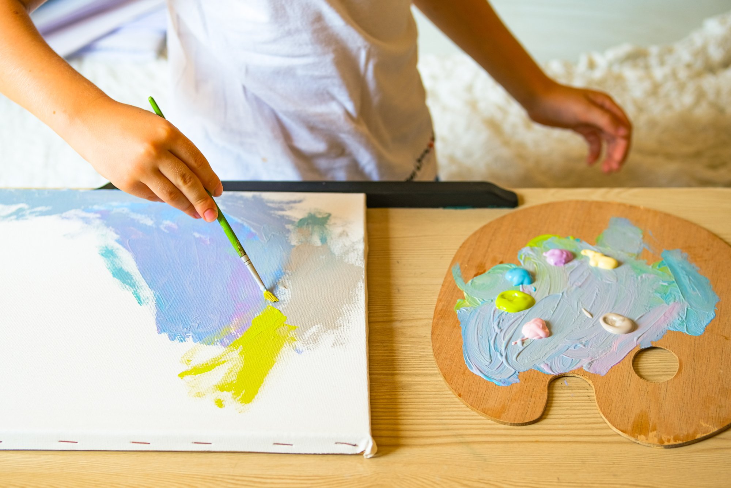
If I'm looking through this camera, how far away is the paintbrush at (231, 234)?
566 millimetres.
